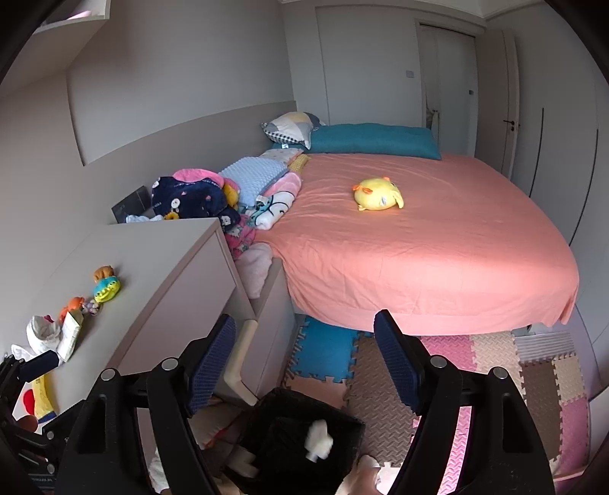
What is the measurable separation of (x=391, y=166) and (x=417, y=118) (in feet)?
5.234

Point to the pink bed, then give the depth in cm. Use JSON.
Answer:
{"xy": [419, 248], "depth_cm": 73.6}

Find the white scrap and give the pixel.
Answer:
(320, 442)

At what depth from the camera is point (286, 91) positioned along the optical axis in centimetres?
209.4

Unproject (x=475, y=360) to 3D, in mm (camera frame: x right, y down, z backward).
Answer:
(774, 469, -772)

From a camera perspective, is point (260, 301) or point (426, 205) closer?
point (260, 301)

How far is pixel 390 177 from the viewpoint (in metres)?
1.240

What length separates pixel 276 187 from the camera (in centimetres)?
103.7

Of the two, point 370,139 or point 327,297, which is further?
point 370,139

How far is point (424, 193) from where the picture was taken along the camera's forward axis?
1.045m

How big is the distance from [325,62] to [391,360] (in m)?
3.018

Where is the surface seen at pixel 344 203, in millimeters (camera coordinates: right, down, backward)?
(178, -237, -1024)

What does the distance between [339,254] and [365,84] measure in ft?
8.135

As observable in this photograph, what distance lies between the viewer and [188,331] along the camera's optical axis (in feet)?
1.197

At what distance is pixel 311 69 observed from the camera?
2.100m

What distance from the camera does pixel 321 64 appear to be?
2.050 metres

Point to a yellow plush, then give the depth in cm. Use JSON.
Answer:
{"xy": [379, 194], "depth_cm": 90.9}

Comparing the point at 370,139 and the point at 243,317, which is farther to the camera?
the point at 370,139

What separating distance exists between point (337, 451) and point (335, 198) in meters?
1.048

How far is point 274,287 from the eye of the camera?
2.569 feet
